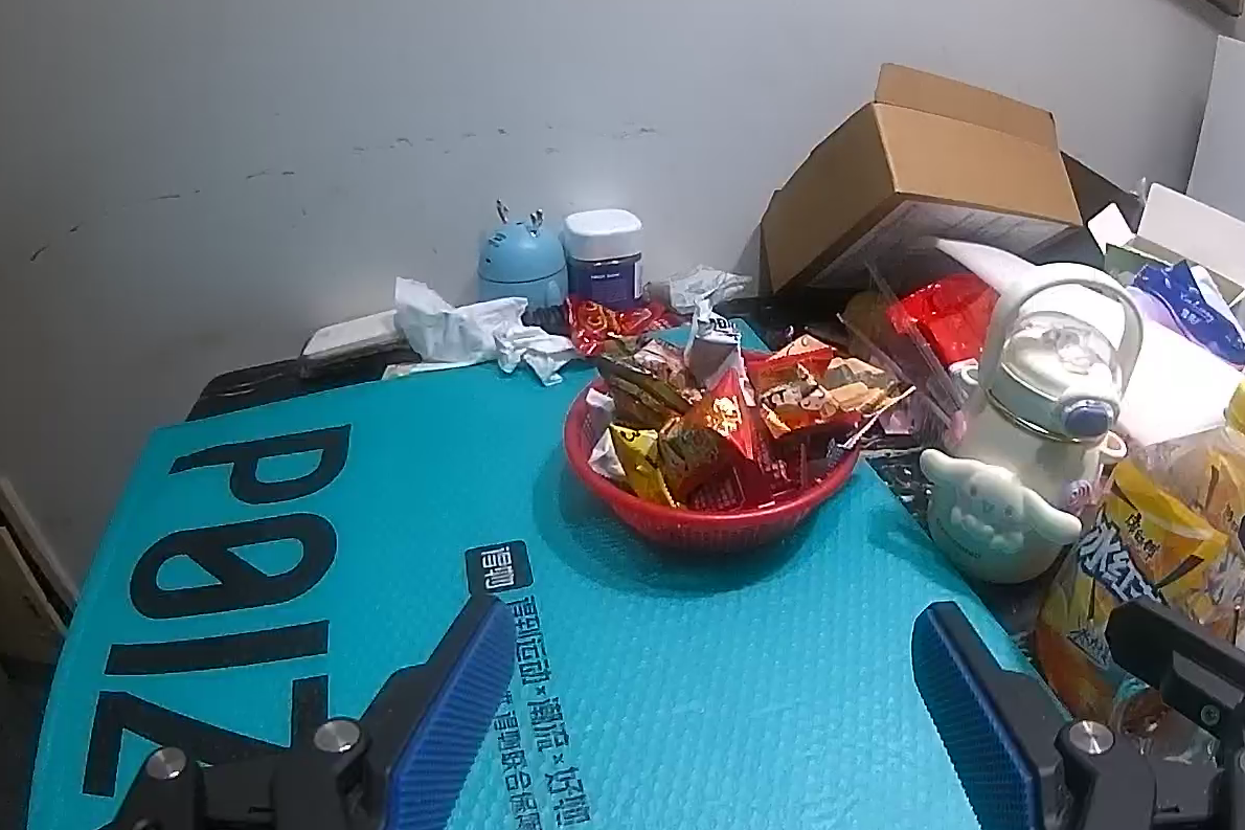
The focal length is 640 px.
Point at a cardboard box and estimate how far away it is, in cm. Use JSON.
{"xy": [940, 155], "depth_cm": 46.3}
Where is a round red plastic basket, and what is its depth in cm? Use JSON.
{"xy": [678, 529], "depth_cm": 34.0}
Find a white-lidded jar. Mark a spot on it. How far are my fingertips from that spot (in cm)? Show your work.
Where the fingertips would meet: at (705, 603), depth ≈ 13.1 cm
White-lidded jar: at (603, 240), depth ≈ 55.5 cm
Ahead = object depth - fingertip depth = 55.5 - 13.1 = 42.4 cm
Right of the fingertips ≈ -9.3 cm
Down from the fingertips ≈ -21.0 cm
Total distance = √(ahead² + right² + down²) = √(42.4² + (-9.3)² + (-21.0)²) = 48.2 cm
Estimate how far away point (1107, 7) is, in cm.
59.8
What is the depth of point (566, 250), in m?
0.570
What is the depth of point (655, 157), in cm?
58.6
